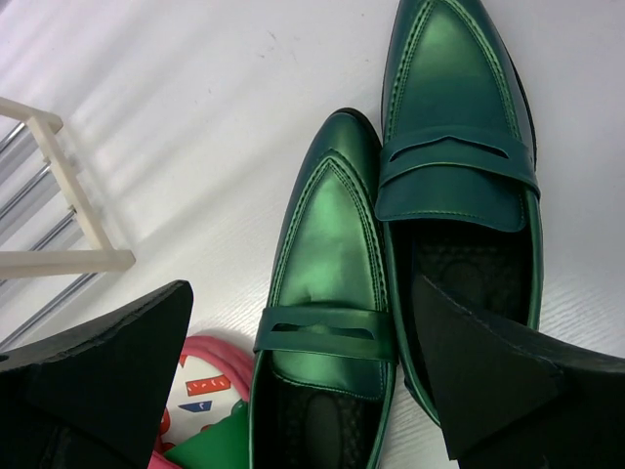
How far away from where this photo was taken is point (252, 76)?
1.105 ft

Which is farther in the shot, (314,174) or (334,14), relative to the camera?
(334,14)

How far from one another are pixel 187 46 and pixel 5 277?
24.6 centimetres

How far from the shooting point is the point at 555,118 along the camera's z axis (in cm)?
26.6

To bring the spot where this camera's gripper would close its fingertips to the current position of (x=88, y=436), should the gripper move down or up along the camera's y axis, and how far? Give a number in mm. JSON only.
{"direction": "down", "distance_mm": 23}

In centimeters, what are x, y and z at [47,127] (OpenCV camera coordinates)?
(-26.6, -10.9, 38.0)

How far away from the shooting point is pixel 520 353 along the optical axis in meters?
0.076

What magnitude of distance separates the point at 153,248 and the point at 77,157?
0.135 metres

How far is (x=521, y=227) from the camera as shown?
0.676 feet

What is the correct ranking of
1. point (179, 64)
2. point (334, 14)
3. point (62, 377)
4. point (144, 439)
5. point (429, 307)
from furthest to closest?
point (179, 64) → point (334, 14) → point (429, 307) → point (144, 439) → point (62, 377)

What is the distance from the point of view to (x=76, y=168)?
39.4cm

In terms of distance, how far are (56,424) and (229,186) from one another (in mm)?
283

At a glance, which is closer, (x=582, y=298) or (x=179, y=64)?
(x=582, y=298)

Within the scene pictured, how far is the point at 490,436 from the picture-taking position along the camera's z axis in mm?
84

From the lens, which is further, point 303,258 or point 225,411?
point 225,411

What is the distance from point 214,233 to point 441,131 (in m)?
0.213

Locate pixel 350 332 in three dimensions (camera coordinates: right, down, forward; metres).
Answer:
(0.022, 0.058, 0.234)

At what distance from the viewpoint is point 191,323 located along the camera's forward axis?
1.145 feet

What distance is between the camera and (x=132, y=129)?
37.4cm

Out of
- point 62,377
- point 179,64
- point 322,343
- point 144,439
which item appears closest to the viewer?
point 62,377

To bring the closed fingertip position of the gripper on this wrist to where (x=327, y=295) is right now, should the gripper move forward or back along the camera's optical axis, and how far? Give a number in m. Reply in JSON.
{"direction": "forward", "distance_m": 0.106}

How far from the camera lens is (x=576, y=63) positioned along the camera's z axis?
0.263 m

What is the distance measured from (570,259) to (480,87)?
0.435 feet

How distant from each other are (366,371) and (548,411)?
183mm

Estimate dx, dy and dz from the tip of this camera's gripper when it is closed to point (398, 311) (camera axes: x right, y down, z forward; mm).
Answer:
(52, 22, 65)

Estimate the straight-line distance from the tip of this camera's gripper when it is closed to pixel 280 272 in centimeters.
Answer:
12.5

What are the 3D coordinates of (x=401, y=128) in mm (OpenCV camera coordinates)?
(54, -67, 237)
